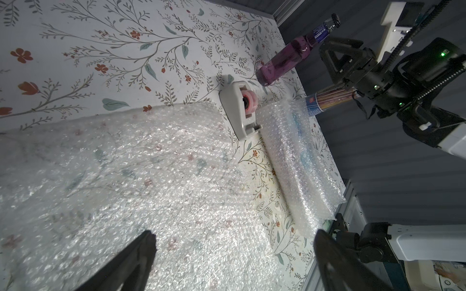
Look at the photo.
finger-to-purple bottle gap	0.424 m.
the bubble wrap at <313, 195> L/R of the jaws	Right.
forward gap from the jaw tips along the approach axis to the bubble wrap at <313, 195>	0.233 m.
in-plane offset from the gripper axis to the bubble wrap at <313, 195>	Right: 0.190 m / down: 0.187 m.
